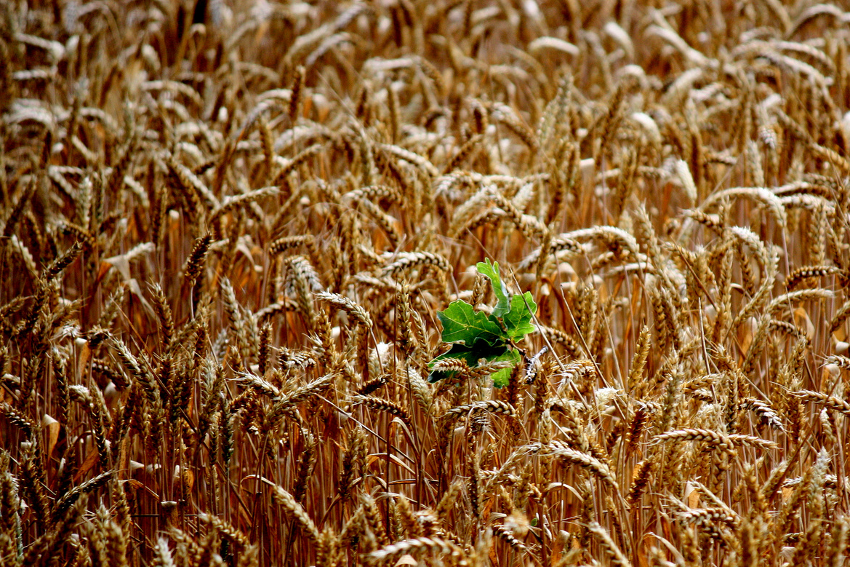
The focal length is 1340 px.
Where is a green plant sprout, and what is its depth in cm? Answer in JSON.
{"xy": [486, 330], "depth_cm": 195.4}
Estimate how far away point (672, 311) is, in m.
2.083
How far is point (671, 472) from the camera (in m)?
1.822
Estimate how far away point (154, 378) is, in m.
1.899
